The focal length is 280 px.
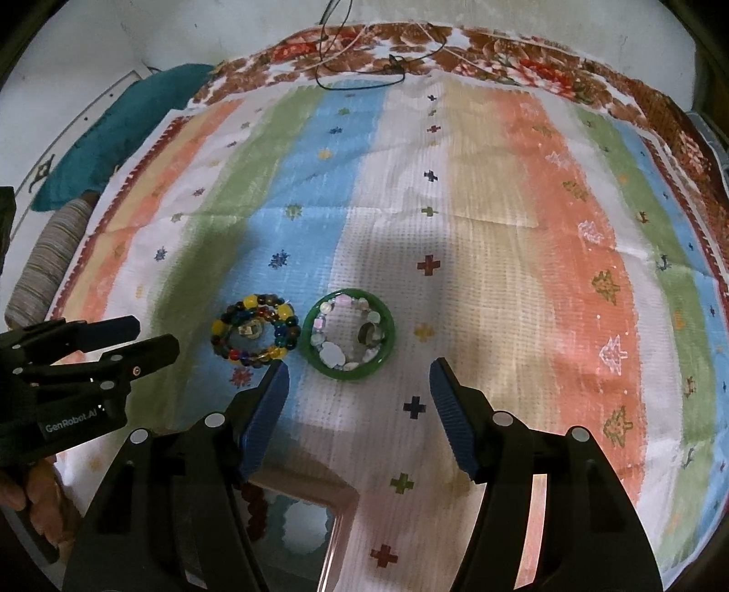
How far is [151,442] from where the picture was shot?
56 mm

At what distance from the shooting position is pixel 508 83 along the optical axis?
0.403 meters

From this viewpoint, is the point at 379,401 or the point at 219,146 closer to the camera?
the point at 379,401

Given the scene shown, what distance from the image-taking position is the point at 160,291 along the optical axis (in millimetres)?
264

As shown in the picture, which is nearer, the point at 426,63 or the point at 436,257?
the point at 436,257

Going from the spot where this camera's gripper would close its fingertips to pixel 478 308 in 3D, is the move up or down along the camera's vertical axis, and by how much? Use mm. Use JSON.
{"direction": "up", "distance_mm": 28}

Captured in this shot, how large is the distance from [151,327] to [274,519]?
9.12 inches

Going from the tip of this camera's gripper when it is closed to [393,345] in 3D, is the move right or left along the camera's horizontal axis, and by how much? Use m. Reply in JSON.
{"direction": "right", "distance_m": 0.021}

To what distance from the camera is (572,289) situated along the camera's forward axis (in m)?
0.204

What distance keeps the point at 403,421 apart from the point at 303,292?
5.32 inches

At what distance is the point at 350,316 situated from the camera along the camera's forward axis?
220 millimetres

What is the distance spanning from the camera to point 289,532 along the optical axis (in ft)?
0.476

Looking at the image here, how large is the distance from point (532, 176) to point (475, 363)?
0.243 metres

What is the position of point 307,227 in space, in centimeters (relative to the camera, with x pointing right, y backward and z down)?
(-5.7, -27.4, -7.0)

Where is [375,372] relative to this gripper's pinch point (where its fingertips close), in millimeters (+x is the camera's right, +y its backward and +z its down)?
(7, -71, 18)

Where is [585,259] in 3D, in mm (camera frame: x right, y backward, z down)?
(221, -214, -38)

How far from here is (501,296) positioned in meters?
0.210

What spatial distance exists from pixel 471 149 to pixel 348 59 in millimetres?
476

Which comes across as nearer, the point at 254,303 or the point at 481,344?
the point at 481,344

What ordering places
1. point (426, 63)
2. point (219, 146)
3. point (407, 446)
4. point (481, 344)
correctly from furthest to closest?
point (426, 63), point (219, 146), point (481, 344), point (407, 446)

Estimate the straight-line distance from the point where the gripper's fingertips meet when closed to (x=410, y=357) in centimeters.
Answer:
7.9

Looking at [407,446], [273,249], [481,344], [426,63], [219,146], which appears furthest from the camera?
[426,63]

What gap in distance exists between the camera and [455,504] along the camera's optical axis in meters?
0.144

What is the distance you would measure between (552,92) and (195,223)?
72.7 centimetres

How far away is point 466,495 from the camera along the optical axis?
14.6 centimetres

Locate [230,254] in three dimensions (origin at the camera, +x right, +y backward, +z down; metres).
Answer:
(-0.143, -0.275, -0.047)

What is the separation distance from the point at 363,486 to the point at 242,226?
11.17 inches
